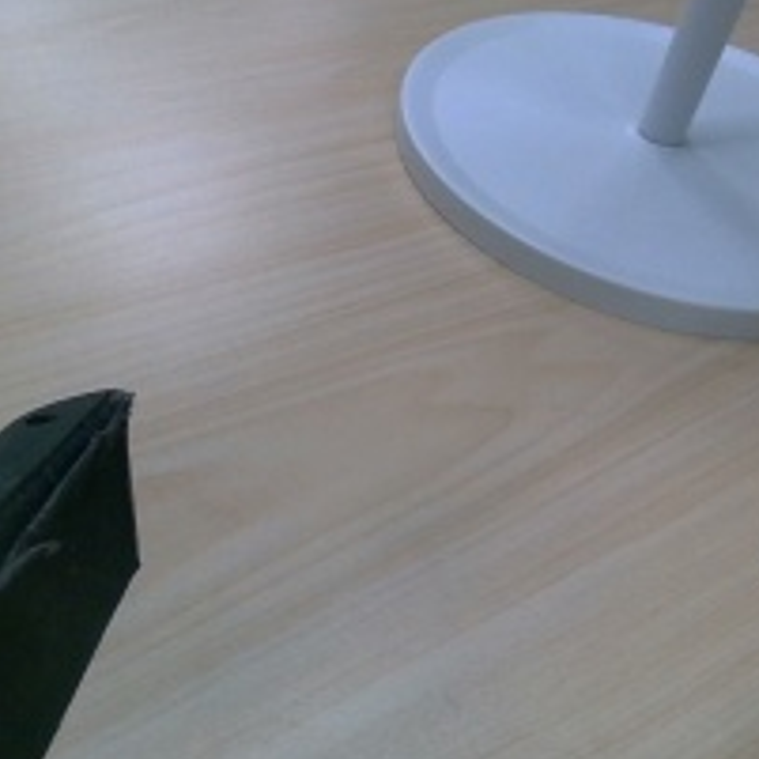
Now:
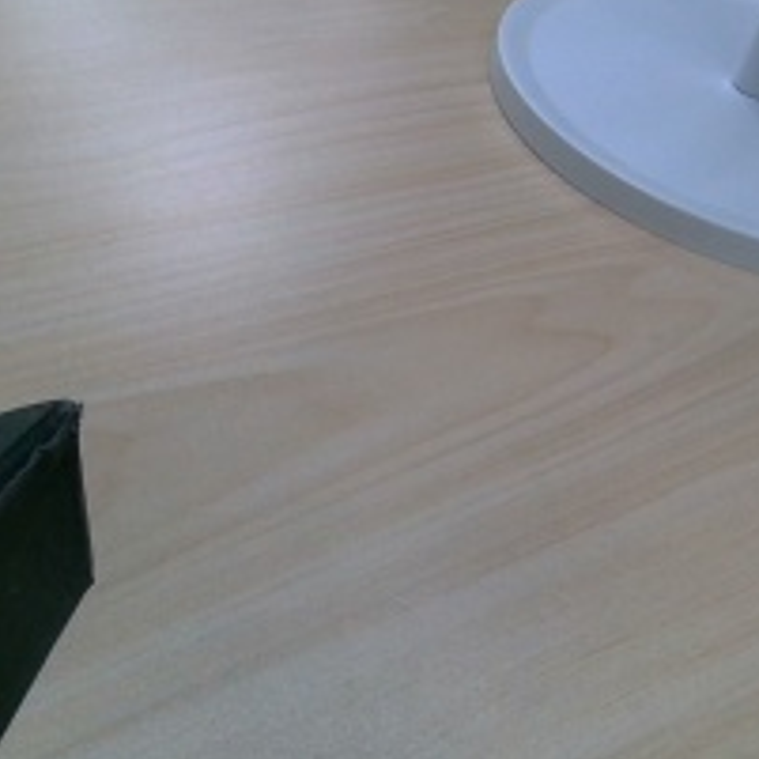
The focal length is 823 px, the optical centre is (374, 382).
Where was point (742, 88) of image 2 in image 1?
[645, 134]
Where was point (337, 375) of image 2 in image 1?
[231, 470]
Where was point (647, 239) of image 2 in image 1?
[551, 300]
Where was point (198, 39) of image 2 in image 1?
[97, 109]
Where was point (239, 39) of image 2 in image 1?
[140, 107]
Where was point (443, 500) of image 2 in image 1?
[337, 600]
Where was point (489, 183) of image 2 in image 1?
[392, 248]
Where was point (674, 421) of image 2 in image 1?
[574, 495]
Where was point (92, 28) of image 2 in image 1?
out of view
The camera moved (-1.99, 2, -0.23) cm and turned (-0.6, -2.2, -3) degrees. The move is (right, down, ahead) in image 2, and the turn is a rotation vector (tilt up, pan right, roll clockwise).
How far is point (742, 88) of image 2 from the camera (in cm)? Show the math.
Same point in image 1: (645, 134)
Lens distortion: small
Corrected for the turn = (645, 134) rotated by (0.6, 2.2, 3) degrees = (695, 137)
Disparity in y = 137 − 88 = 49 px
Pixels from centre = 137 − 382 = -245 px
Depth = (focal length × move down − pixels from centre × move ahead) / disparity = (823 × 2 − (-245) × (-0.23)) / 49 = (1646 − 56.35) / 49 = 1589.65 / 49 = 32.4 cm
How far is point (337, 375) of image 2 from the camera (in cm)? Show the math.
Same point in image 1: (231, 470)
Lens distortion: small
Corrected for the turn = (231, 470) rotated by (0.6, 2.2, 3) degrees = (259, 454)
Disparity in y = 454 − 375 = 79 px
Pixels from centre = 454 − 382 = 72 px
Depth = (focal length × move down − pixels from centre × move ahead) / disparity = (823 × 2 − 72 × (-0.23)) / 79 = (1646 − (-16.56)) / 79 = 1662.56 / 79 = 21.0 cm
